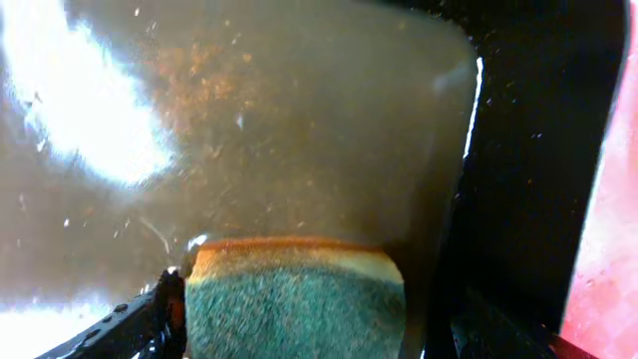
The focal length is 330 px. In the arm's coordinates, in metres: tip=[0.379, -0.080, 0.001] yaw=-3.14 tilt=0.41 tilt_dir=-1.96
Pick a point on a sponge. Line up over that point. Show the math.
Sponge: pixel (294, 305)
Going straight down, the gripper lands at: (317, 295)
Gap right in the image ≈ -0.008 m
Gap up in the image ≈ 0.000 m
Image right, in the arm's axes = (cos(yaw), sin(yaw)) = (cos(-3.14), sin(-3.14)) = (-1.000, -0.002)
Image up, in the arm's axes = (-sin(yaw), cos(yaw)) = (0.002, -1.000)
Move = gap right × image right + gap up × image up = -0.008 × (-1.000, -0.002) + 0.000 × (0.002, -1.000) = (0.008, 0.000) m
New position = tip + move = (0.379, -0.080) + (0.008, 0.000) = (0.387, -0.080) m
Distance to move = √(0.008² + 0.000²) = 0.008 m
Lined up to begin with (within 0.02 m)? 0.008 < 0.02, so yes
